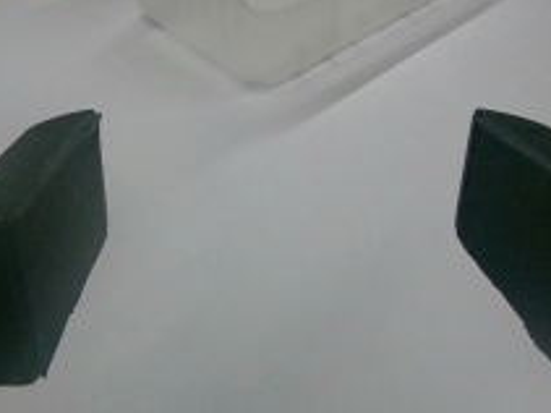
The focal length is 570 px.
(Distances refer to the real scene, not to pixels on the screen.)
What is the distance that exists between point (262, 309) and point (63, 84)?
0.19 metres

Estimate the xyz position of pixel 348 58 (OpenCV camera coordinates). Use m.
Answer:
(0.043, -0.088, 0.336)

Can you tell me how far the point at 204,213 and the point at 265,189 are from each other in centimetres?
3.0

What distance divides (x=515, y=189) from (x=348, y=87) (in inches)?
9.15

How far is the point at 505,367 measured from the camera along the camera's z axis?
20.4 cm

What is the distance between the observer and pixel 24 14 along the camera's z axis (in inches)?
14.58

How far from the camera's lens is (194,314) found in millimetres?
214

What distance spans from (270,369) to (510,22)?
292 millimetres

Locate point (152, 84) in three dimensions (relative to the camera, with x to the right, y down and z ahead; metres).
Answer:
(-0.070, -0.069, 0.316)

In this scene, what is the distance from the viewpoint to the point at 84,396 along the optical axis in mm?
191

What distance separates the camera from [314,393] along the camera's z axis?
195 millimetres

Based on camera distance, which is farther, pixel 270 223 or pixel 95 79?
pixel 95 79

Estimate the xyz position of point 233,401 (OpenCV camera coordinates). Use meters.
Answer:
(-0.014, 0.064, 0.193)

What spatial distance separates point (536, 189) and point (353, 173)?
181mm

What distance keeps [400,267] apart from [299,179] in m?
0.06

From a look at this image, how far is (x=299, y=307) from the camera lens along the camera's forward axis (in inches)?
8.59

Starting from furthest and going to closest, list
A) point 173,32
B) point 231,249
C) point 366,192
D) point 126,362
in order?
point 173,32 > point 366,192 > point 231,249 > point 126,362

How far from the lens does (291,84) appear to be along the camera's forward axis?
31.8 cm

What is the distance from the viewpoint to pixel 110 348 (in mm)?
204

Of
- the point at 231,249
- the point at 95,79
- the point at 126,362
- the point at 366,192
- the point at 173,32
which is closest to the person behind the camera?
the point at 126,362

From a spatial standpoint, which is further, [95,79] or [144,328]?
[95,79]

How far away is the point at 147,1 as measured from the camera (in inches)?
13.34

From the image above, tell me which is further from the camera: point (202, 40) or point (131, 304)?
point (202, 40)
